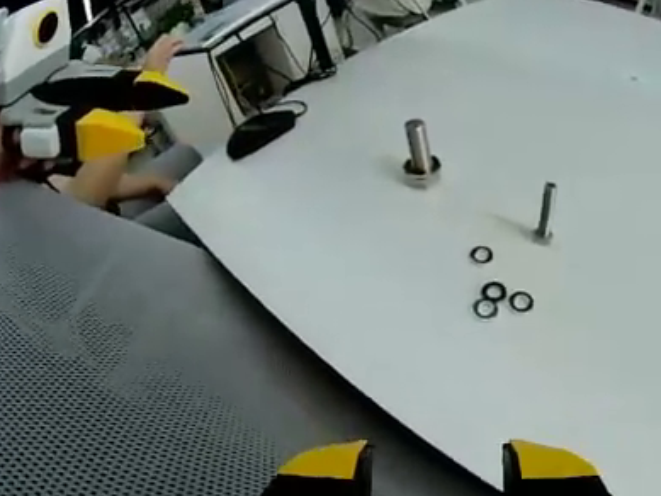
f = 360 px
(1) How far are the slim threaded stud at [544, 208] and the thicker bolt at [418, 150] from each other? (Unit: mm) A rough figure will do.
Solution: 127mm
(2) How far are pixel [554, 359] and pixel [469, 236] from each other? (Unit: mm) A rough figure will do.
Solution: 125mm
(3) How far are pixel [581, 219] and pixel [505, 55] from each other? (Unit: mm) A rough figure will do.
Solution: 386mm
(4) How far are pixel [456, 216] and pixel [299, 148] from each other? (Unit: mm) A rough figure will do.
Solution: 246mm
